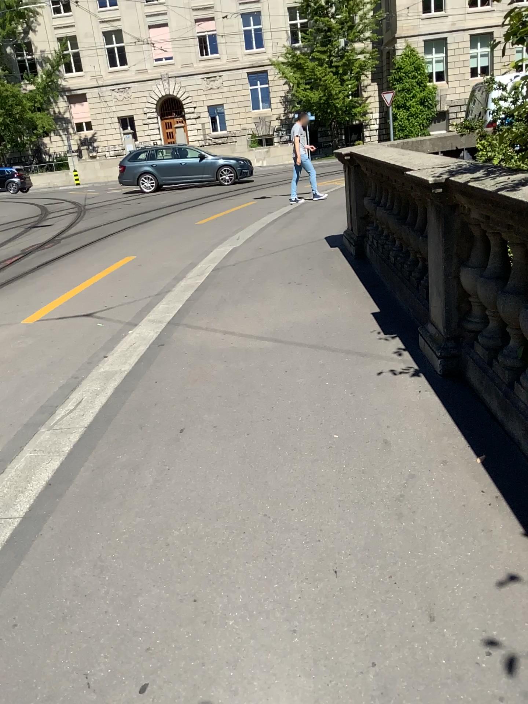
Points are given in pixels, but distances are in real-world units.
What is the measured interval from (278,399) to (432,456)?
988 millimetres

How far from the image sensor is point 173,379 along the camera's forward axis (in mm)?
3619

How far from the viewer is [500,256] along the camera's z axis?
2781 mm

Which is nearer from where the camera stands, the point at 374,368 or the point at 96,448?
the point at 96,448

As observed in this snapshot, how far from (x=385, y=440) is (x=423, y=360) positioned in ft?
2.68

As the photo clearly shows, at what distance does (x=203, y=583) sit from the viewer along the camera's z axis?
1.97 metres

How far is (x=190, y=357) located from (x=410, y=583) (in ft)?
7.90

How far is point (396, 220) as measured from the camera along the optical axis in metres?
4.67

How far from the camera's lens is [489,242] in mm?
2816

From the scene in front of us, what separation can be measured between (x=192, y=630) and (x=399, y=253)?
12.0 feet

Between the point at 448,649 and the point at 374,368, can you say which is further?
the point at 374,368

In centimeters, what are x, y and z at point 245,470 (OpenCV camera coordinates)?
(-9, 53, 259)

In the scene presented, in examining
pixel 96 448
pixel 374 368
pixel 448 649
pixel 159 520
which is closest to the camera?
pixel 448 649

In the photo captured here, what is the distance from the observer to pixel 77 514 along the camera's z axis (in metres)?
2.45

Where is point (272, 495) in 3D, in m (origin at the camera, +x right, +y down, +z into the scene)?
(0.03, 0.59, 2.40)

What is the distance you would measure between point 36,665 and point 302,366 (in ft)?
7.36

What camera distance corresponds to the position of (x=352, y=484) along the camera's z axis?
2391mm

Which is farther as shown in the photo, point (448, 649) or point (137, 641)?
point (137, 641)

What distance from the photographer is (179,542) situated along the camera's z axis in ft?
7.20

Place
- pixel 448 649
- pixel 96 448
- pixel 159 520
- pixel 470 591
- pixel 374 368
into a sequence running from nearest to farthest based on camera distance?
pixel 448 649, pixel 470 591, pixel 159 520, pixel 96 448, pixel 374 368

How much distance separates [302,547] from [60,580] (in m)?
0.87

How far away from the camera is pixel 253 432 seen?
290 centimetres

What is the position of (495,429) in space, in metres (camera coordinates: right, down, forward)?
(1.03, 0.35, 2.61)
